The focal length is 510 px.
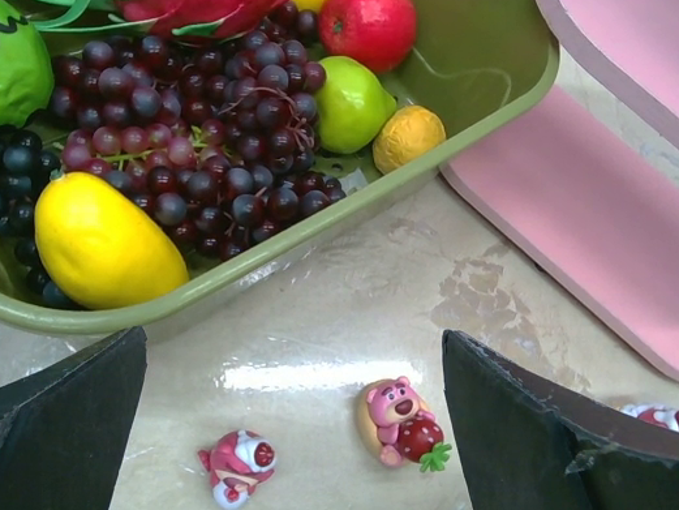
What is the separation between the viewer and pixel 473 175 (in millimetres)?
457

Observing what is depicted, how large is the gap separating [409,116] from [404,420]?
0.738 feet

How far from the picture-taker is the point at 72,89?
1.072ft

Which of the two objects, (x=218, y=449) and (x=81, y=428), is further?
(x=218, y=449)

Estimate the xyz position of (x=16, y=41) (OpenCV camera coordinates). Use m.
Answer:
(-0.183, -0.121, 0.277)

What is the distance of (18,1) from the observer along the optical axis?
327mm

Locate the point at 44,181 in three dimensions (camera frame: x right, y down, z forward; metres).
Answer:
(-0.185, -0.046, 0.310)

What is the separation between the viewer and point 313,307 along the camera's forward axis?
40.1 centimetres

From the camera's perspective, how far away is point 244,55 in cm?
34.8

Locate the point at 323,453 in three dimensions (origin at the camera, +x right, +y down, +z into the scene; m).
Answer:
(-0.011, 0.143, 0.364)

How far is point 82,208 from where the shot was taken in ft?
0.842

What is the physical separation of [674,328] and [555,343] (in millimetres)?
108

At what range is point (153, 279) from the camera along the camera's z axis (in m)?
0.285

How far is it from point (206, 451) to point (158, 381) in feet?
0.193

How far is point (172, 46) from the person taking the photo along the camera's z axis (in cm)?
35.3

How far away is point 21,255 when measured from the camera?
0.300 m

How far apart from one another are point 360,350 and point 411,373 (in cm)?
4.5

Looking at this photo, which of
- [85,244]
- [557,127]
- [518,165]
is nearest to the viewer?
[85,244]

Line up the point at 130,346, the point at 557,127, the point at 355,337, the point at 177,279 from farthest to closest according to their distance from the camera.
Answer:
the point at 557,127 > the point at 355,337 > the point at 177,279 > the point at 130,346

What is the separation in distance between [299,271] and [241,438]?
0.146 metres

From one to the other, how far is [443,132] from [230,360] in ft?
0.784

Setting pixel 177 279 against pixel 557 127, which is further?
pixel 557 127
